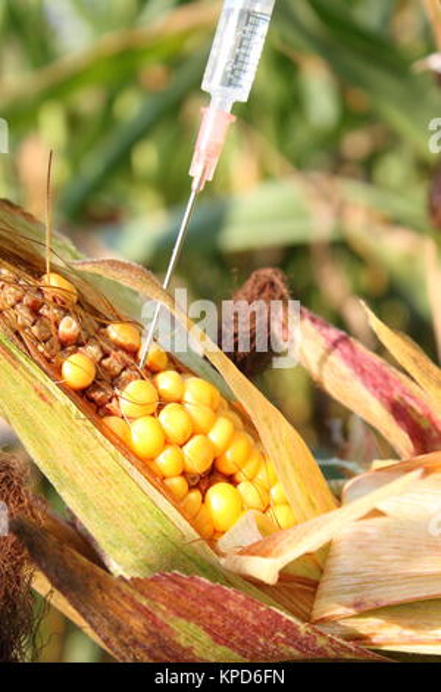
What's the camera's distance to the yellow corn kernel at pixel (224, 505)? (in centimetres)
33.1 cm
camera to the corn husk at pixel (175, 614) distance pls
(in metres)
0.309 m
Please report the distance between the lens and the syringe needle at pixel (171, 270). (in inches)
13.3 in
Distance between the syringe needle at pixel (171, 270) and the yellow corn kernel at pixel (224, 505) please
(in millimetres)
51 mm
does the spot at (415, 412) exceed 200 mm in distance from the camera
Yes
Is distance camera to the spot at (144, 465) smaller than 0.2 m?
No
